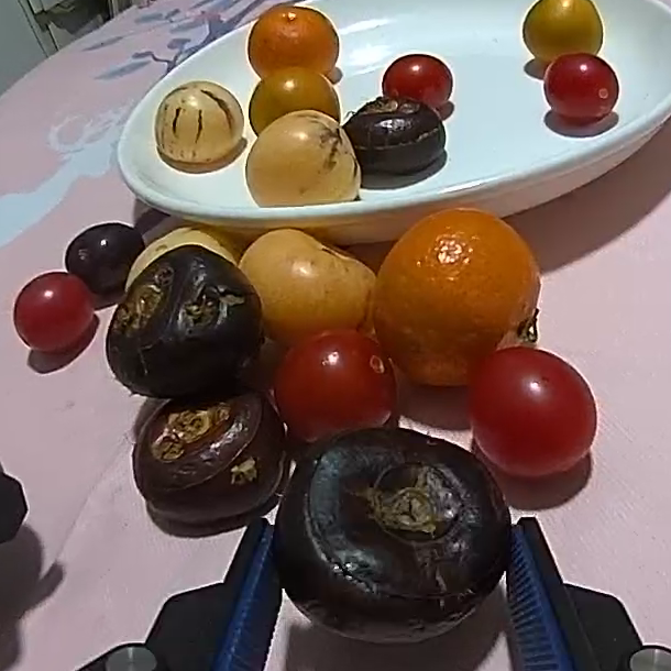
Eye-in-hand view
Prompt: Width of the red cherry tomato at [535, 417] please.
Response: 2.9 cm.

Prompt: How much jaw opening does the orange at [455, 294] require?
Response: 4.3 cm.

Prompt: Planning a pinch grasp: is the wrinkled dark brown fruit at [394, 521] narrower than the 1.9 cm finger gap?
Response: Nope.

